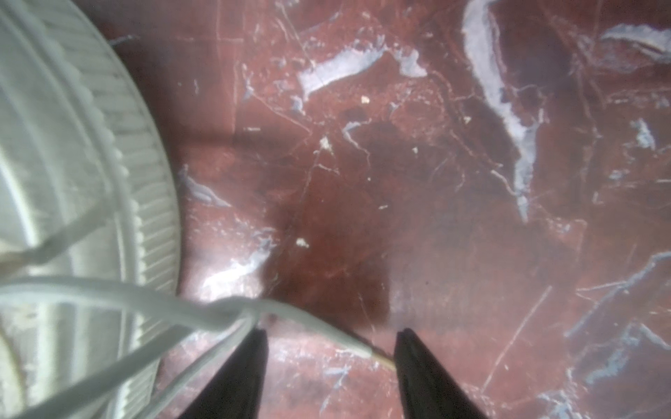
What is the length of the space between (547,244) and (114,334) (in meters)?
0.173

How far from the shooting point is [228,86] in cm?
9.0

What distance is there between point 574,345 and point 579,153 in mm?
90

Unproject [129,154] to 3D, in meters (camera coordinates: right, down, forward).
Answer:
(-0.061, -0.015, 0.071)

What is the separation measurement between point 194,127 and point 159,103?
0.048 feet

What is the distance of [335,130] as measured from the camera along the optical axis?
3.73 inches

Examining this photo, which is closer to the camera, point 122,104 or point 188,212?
point 122,104

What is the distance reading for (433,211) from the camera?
0.338 ft

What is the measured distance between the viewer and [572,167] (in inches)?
4.04

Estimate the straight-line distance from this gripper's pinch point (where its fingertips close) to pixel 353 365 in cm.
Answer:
3.1

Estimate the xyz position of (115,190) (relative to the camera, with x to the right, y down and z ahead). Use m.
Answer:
(-0.061, -0.004, 0.067)

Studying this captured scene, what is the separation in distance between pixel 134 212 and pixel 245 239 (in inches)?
1.54

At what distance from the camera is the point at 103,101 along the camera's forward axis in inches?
2.58

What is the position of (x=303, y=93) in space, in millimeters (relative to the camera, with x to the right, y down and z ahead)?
(-10, -41, 92)

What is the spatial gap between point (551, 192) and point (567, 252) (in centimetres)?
2.9

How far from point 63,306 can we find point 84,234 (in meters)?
0.018

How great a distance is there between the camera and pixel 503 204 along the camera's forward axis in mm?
104

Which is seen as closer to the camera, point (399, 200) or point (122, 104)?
point (122, 104)

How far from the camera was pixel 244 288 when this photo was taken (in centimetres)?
10.4

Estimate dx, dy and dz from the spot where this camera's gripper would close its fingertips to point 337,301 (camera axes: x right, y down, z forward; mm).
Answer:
(3, -10, 13)

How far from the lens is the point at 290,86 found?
9.1 centimetres

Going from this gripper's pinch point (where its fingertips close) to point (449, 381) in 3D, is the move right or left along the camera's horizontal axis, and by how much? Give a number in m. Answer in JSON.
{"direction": "right", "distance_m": 0.034}

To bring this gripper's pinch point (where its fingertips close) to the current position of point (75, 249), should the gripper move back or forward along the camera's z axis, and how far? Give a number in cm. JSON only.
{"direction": "back", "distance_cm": 3.5}

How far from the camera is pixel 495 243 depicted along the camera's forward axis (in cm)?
10.7

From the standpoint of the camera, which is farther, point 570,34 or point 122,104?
point 570,34
